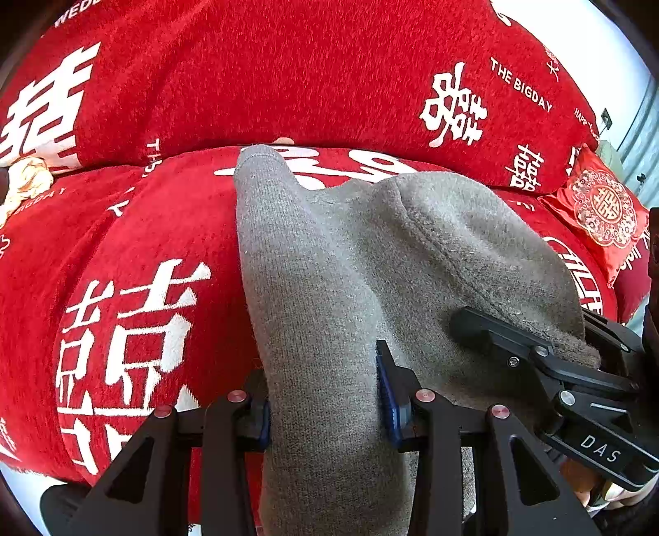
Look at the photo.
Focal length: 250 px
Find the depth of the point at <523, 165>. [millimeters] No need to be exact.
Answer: Approx. 515mm
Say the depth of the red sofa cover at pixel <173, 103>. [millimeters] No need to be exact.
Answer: Approx. 282mm
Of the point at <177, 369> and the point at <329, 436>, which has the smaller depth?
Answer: The point at <329, 436>
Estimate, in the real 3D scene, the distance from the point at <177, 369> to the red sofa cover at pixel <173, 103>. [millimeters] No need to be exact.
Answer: Approx. 410mm
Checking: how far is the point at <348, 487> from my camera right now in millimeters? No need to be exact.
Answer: Approx. 60mm
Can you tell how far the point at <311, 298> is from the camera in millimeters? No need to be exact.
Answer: Approx. 101mm
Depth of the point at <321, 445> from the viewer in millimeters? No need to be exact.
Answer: Approx. 67mm
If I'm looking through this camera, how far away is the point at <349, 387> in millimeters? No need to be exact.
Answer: Approx. 83mm
